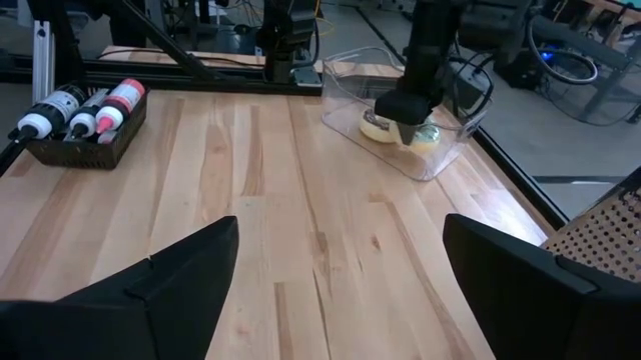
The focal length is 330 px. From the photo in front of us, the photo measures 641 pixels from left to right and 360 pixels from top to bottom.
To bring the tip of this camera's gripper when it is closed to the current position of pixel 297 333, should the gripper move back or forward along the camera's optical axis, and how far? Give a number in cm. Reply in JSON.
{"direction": "forward", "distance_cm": 19.9}

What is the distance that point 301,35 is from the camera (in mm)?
572

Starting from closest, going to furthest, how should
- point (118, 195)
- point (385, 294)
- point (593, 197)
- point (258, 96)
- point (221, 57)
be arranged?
point (385, 294)
point (118, 195)
point (258, 96)
point (221, 57)
point (593, 197)

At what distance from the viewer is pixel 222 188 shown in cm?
43.5

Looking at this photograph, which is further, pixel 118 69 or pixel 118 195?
pixel 118 69

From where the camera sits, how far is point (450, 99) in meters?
0.471

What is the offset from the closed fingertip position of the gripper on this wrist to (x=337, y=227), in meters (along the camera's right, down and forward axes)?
(0.011, 0.044, 0.303)

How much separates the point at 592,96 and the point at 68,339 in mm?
3889

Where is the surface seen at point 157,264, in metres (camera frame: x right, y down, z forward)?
(-0.036, 0.019, 0.071)

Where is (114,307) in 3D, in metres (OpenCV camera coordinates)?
(-0.034, 0.022, 0.054)

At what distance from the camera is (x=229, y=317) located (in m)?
0.310

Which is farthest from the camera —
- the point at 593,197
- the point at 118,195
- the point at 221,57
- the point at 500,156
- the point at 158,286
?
the point at 593,197

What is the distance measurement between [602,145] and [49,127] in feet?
11.035

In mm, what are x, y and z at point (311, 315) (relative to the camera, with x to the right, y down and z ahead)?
(-8, 137, 323)

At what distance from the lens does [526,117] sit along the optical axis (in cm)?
273.6

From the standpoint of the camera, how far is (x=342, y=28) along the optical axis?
12.341 ft

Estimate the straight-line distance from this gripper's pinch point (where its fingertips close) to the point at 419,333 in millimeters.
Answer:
271

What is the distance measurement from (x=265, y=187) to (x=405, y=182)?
21.1 cm

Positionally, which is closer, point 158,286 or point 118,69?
point 158,286

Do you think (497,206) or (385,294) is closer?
(385,294)

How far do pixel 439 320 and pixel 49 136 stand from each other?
0.498 metres

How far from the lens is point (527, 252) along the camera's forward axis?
0.250ft

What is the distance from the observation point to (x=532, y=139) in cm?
246.3

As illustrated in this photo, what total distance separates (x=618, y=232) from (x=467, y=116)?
23.6 centimetres

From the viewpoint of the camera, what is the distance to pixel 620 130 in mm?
2800

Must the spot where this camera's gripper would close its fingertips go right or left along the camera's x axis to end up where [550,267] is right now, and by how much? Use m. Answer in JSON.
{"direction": "right", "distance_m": 0.039}

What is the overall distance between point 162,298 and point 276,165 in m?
0.425
